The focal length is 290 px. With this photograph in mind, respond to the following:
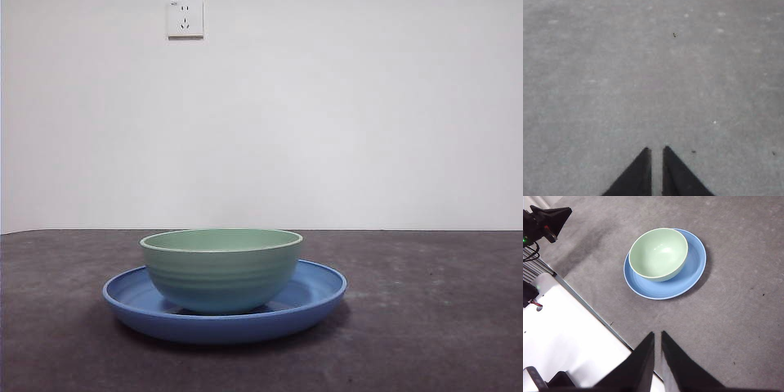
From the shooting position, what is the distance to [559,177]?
25.5 cm

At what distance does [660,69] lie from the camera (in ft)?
1.267

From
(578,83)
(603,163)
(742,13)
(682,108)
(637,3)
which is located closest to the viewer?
(603,163)

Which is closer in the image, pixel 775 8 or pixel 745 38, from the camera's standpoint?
pixel 745 38

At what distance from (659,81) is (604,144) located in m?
0.117

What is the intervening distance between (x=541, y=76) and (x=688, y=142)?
21.5 cm

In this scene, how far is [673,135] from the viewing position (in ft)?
0.956

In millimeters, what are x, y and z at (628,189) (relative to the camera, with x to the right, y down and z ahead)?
(-7, 27, 89)

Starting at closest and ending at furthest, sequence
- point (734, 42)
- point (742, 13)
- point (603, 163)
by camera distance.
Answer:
point (603, 163), point (734, 42), point (742, 13)

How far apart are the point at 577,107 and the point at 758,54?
0.839 feet

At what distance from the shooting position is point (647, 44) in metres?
0.444

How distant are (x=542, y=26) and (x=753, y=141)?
39.9cm

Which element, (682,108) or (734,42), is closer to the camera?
(682,108)

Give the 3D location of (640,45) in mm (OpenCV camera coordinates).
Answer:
(-20, -80, 443)

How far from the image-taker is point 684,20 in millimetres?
513

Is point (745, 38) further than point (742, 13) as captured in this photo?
No

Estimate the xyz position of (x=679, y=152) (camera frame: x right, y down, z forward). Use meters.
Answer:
(0.024, 0.050, 0.274)

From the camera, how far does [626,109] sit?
0.324 metres

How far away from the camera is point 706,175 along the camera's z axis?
0.253m

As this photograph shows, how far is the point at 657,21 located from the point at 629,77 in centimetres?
17.8

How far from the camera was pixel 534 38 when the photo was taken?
0.467 m

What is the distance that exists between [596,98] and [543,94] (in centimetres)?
6.4

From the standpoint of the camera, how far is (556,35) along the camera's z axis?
0.477 metres
